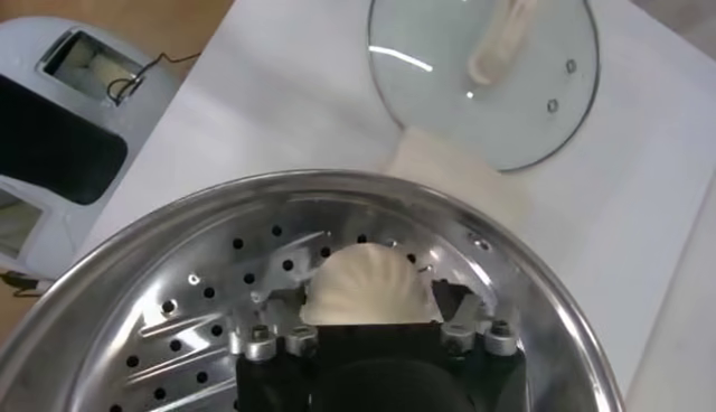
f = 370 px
- the point at (557, 59) z-depth (cm): 44.0
- distance from the point at (557, 59) to the point at (688, 77) (cm): 19.4
- the point at (219, 84) → the point at (75, 74) length (cm): 78.0
- range to the point at (576, 194) (cm): 43.5
- extra camera distance the point at (75, 74) compared to the point at (219, 84) (cm): 51.3
- nearest to cam (the point at (601, 282)|the point at (369, 254)): point at (369, 254)
- dist the point at (601, 282) to the point at (576, 194) (cm): 10.8
